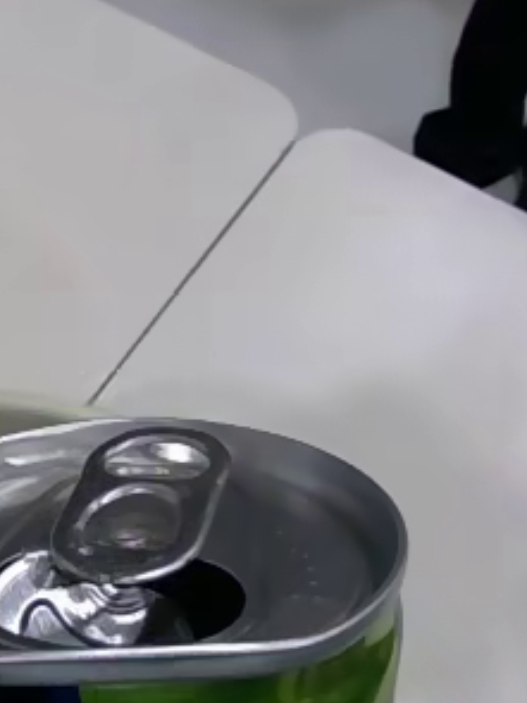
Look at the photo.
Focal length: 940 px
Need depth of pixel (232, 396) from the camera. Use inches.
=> Its depth is about 21.1 inches.
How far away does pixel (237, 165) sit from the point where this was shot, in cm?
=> The depth is 63.7 centimetres.
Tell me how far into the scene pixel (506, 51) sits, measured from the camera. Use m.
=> The camera is 1.539 metres from pixel (506, 51).
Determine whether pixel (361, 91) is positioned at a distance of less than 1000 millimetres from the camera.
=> no
